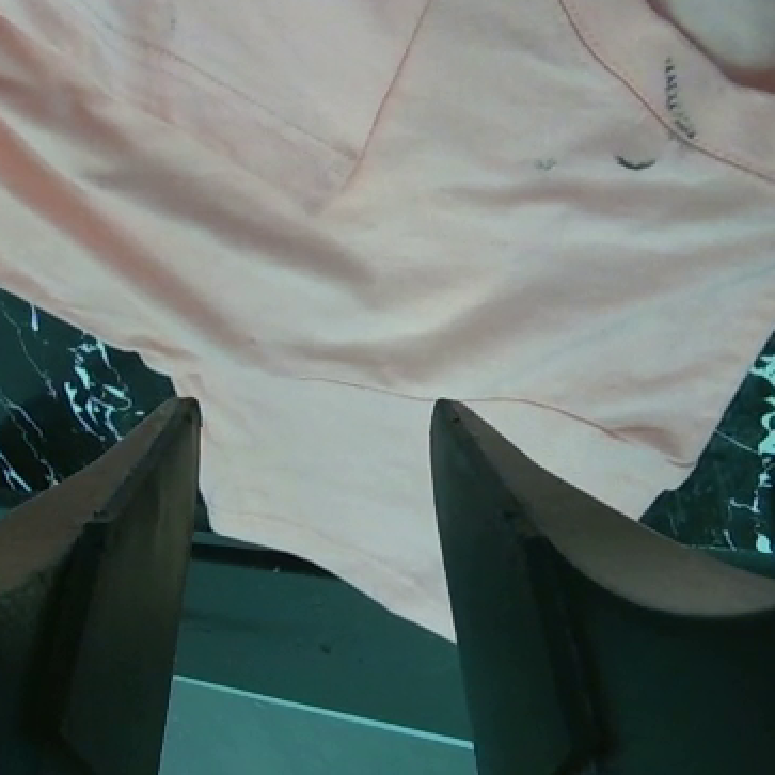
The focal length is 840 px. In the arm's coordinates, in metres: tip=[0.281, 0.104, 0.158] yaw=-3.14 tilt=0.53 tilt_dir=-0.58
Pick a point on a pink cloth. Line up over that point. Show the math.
Pink cloth: at (372, 103)
Spot straight below the gripper: (526, 128)
Gap right in the image ≈ -0.051 m
Gap up in the image ≈ 0.001 m
Image right, in the arm's axes = (cos(yaw), sin(yaw)) = (cos(-3.14), sin(-3.14)) = (-1.000, -0.002)
Image up, in the arm's axes = (-sin(yaw), cos(yaw)) = (0.002, -1.000)
Move = gap right × image right + gap up × image up = -0.051 × (-1.000, -0.002) + 0.001 × (0.002, -1.000) = (0.051, -0.001) m
Goal = tip + move = (0.281, 0.104) + (0.051, -0.001) = (0.332, 0.103) m
Distance to move = √(0.051² + (-0.001)²) = 0.051 m
Lined up before the move (within 0.02 m)? 0.051 ≥ 0.02, so no
